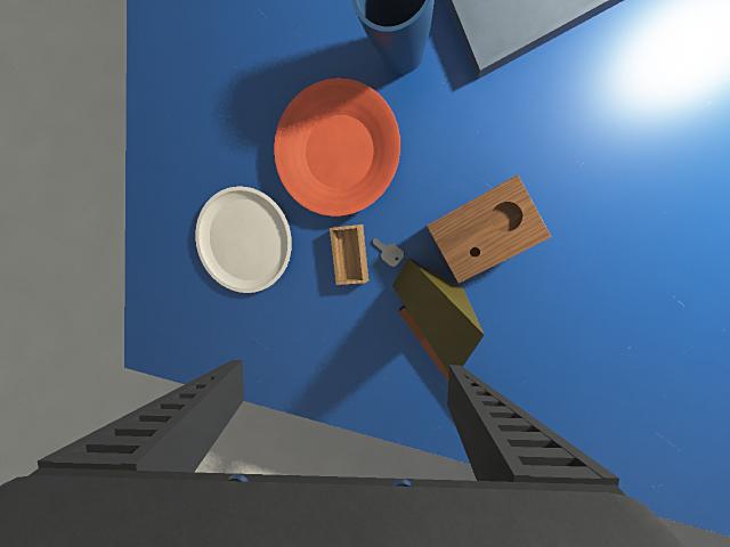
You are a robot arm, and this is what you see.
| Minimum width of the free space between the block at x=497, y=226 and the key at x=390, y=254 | 40 millimeters |
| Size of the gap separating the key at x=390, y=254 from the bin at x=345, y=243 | 11 millimeters |
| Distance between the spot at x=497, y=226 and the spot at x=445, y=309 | 113 millimeters |
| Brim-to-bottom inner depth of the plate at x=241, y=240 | 8 millimeters |
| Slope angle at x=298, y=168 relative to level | 29° |
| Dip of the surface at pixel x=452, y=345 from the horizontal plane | 66° |
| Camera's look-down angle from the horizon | 75° |
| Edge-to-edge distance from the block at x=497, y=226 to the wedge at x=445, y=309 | 8 millimeters |
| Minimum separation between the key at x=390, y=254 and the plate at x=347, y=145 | 40 millimeters |
